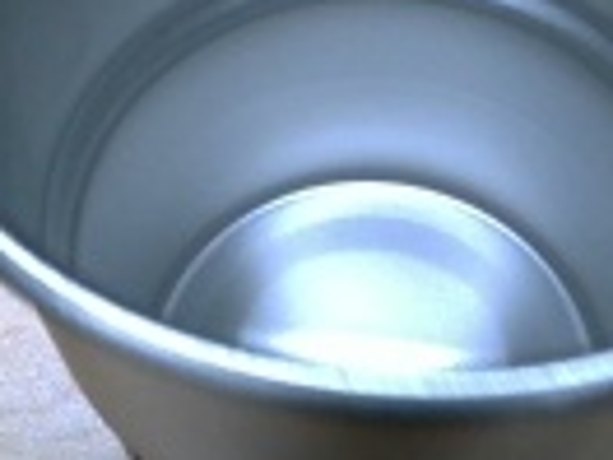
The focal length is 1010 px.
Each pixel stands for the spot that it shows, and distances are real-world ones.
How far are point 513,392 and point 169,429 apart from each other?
21mm

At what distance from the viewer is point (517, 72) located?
0.106m

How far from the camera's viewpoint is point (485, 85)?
0.104 m

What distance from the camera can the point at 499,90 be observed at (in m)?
0.104

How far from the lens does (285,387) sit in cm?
4.8

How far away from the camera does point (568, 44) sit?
10.7cm

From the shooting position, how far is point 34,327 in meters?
0.149

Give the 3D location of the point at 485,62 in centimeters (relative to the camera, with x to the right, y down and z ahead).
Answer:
(1.8, -1.7, 10.3)

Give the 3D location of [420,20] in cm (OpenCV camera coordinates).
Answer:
(1.1, -2.1, 10.1)

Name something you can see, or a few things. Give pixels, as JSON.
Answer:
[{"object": "steel cup", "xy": [424, 109]}]

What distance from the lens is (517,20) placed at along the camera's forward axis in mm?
107

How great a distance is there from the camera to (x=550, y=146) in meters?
0.104
